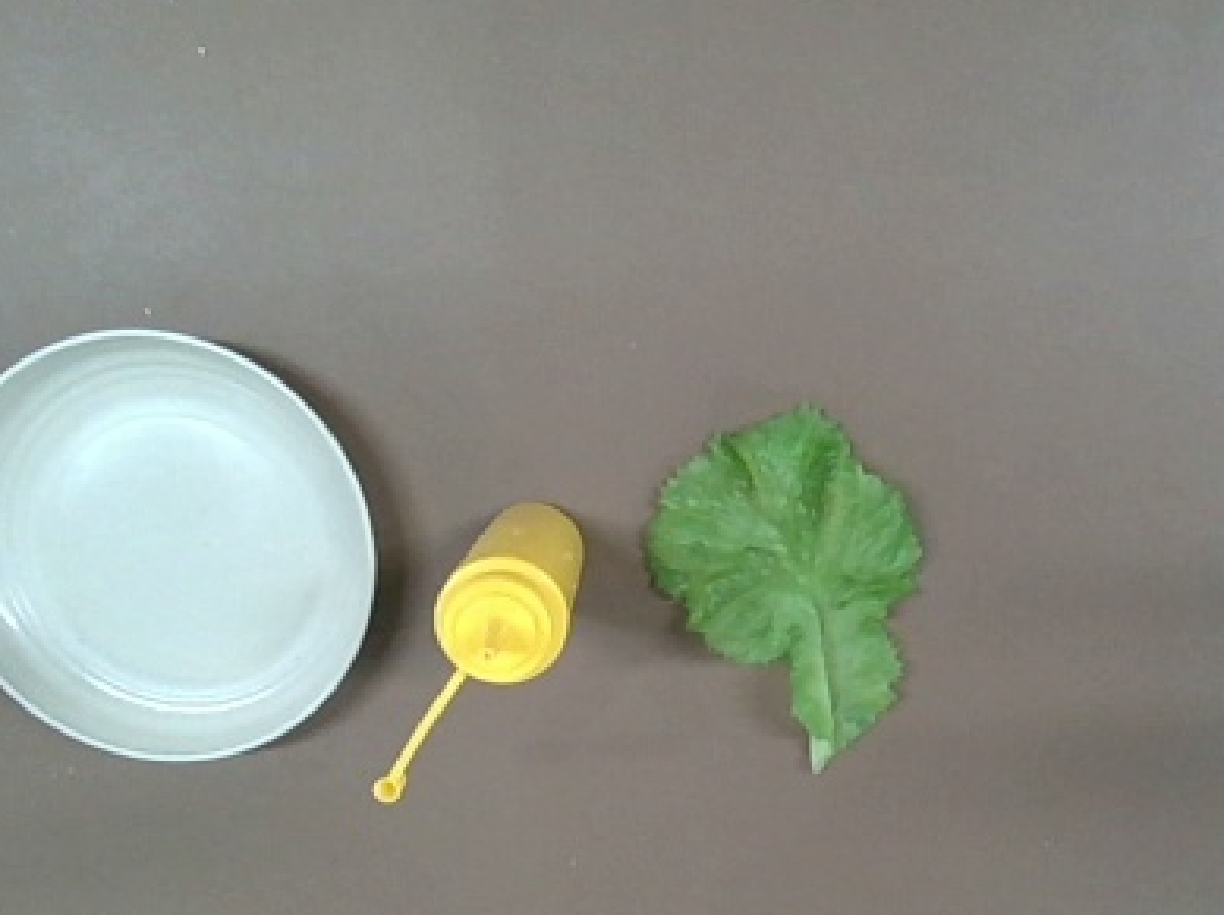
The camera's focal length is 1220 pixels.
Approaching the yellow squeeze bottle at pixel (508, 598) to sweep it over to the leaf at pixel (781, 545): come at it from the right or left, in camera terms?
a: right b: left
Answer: b
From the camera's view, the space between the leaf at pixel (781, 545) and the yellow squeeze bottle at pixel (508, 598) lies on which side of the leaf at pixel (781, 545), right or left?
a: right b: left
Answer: b
